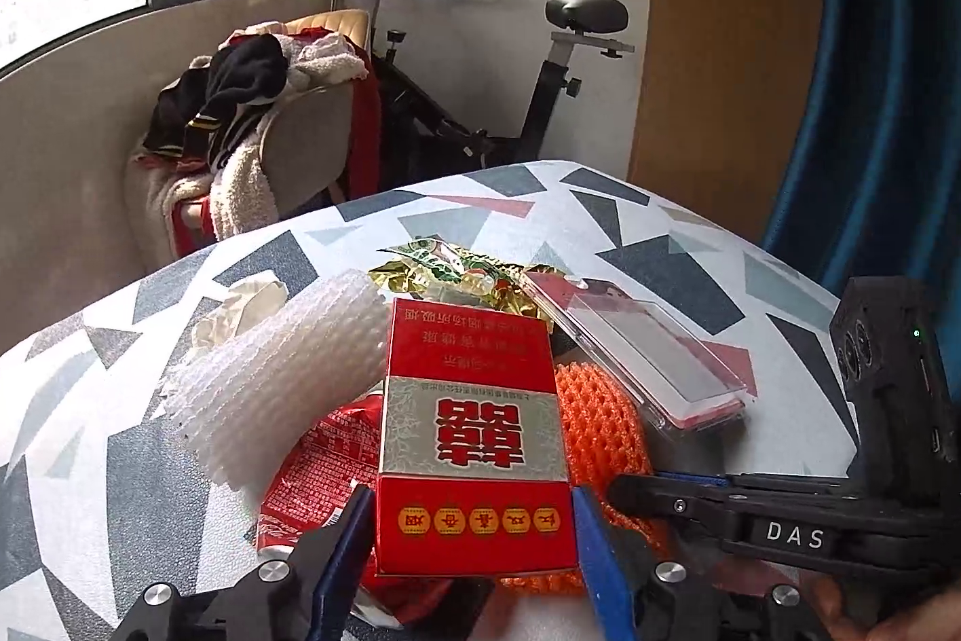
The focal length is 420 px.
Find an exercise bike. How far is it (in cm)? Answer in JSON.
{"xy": [544, 99], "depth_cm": 85.8}
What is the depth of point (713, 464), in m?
0.217
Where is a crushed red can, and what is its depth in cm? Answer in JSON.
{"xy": [324, 468], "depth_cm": 18.5}
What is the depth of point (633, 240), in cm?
40.1
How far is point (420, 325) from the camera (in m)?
0.133
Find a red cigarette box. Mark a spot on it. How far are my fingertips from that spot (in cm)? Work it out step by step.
Where the fingertips would meet: at (468, 491), depth ≈ 13.1 cm
Red cigarette box: at (474, 448), depth ≈ 11.5 cm
Ahead = object depth − fingertip depth = 11.5 − 13.1 = -1.6 cm
Right of the fingertips ≈ 0.1 cm
Down from the fingertips ≈ -1.7 cm
Straight-line distance = √(ahead² + right² + down²) = √((-1.6)² + 0.1² + (-1.7)²) = 2.3 cm
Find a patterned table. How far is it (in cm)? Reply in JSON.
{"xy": [677, 251], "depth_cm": 39.0}
